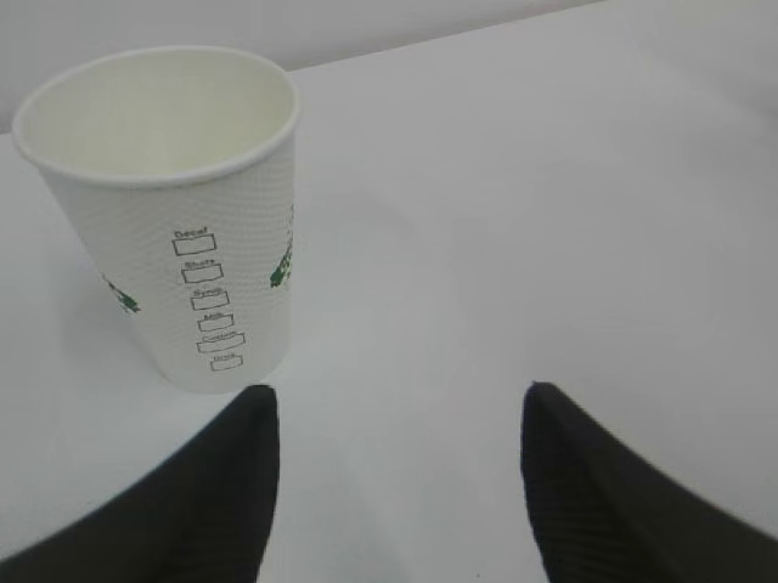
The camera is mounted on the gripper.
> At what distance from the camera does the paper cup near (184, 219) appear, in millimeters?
176 mm
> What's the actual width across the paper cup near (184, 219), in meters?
0.079 m
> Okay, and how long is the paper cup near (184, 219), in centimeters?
12.0 cm
